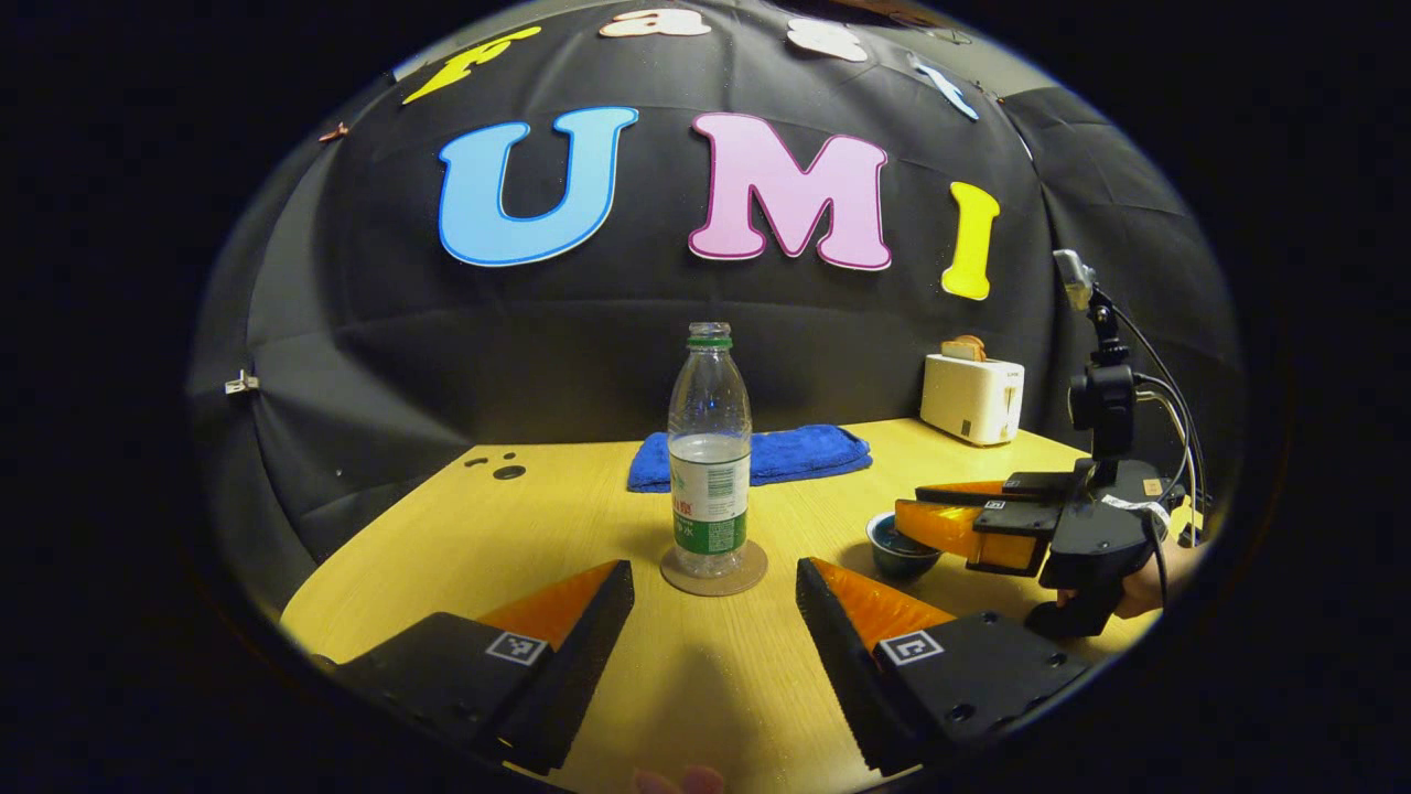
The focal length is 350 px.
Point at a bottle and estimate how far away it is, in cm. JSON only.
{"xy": [708, 420], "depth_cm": 21.5}
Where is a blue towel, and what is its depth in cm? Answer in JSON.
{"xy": [816, 450], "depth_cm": 46.7}
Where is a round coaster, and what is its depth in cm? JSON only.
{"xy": [742, 580], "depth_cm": 24.4}
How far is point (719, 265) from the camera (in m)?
0.46
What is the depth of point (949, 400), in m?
0.54
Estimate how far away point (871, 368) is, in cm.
57.4
